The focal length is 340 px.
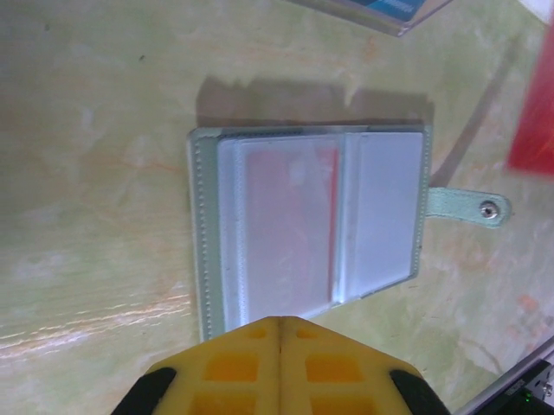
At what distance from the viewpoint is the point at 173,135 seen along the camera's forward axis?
13.3cm

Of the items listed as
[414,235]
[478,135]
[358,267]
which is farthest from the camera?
[478,135]

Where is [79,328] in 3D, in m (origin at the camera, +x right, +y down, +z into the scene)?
(-0.075, 0.046, 0.127)

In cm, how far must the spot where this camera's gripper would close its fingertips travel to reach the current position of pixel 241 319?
6.7

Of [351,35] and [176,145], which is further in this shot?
[351,35]

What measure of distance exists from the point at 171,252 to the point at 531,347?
491mm

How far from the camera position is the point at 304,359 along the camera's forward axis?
0.068 metres

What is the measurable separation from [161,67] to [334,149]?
0.086m

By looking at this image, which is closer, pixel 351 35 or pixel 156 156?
pixel 156 156

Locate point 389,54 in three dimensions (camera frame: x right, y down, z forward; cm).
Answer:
(6.3, -8.5, 18.9)

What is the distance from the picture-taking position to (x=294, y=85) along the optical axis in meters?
0.159

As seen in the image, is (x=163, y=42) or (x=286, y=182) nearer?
(x=163, y=42)

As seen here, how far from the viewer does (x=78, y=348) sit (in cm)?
12.8

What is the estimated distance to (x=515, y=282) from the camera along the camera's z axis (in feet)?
1.166

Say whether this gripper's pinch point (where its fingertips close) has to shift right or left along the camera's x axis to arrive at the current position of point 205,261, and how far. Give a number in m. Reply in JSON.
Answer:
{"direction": "left", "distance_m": 0.031}

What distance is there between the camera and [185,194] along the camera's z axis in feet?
0.460

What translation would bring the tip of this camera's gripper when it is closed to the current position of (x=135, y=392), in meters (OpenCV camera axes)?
(-0.025, 0.002, -0.038)

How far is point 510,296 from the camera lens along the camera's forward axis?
35.5cm

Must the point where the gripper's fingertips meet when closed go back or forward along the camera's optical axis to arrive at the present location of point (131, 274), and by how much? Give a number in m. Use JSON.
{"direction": "forward", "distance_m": 0.039}

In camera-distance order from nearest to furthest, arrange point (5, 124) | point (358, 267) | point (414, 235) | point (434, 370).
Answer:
point (5, 124) → point (358, 267) → point (414, 235) → point (434, 370)

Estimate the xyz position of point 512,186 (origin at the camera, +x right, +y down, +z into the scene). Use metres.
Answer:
(0.215, -0.019, 0.306)

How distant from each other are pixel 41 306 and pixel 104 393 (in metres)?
0.047

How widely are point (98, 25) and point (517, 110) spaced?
0.314 metres

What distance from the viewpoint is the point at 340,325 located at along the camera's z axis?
0.690 feet

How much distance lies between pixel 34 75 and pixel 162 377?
0.332 feet

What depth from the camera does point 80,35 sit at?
0.110 metres

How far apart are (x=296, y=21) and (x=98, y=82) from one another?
0.293 feet
